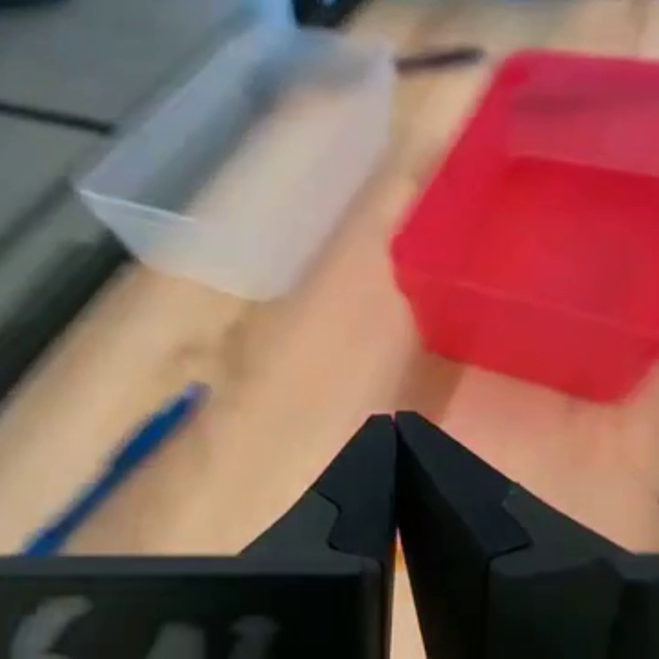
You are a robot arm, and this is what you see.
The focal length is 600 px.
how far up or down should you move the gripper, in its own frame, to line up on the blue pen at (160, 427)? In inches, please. Down 3.5 in.
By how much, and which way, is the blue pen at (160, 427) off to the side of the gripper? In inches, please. Left 3.9 in.
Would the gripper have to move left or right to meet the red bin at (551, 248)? Right.
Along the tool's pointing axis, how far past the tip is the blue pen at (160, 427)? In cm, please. 16.8 cm.
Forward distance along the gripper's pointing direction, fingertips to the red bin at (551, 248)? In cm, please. 23.7 cm.
